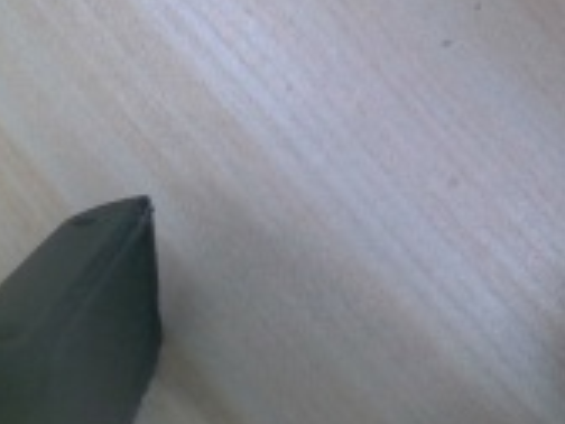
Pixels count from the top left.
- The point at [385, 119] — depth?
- The depth is 11.2 cm.
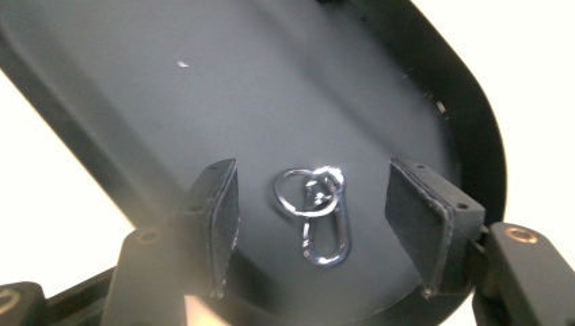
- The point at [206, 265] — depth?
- The depth is 7.0 cm.
